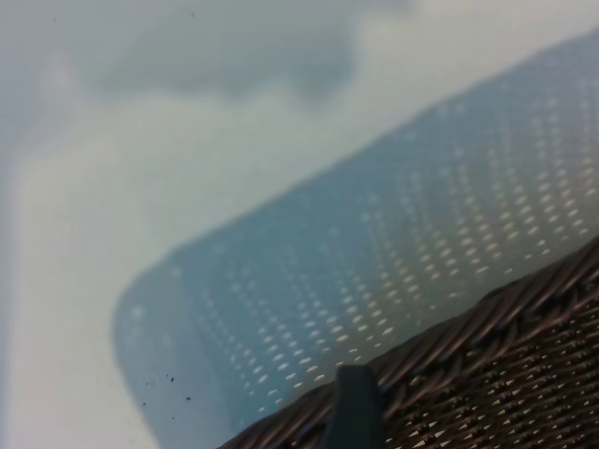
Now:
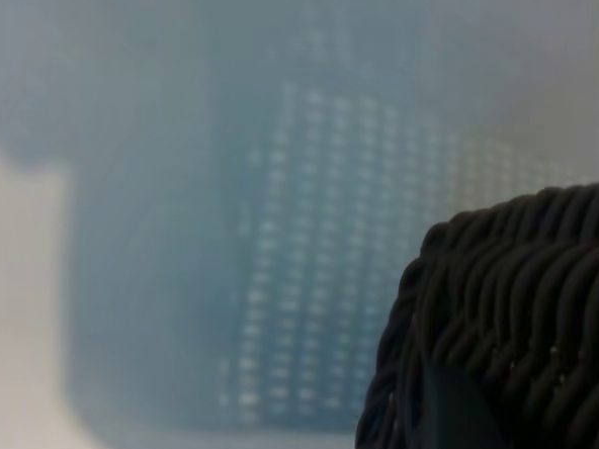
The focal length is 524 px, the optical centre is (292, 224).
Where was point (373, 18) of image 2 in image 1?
out of view
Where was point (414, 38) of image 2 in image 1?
out of view
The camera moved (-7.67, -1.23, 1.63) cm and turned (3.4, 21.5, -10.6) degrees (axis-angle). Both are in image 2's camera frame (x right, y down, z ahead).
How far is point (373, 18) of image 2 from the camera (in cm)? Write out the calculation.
Same point in image 1: out of view, so can't triangulate
Depth by eye ≈ 21.4 cm
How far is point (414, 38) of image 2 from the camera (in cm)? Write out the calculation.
Same point in image 1: out of view, so can't triangulate
Depth by eye ≈ 22.4 cm
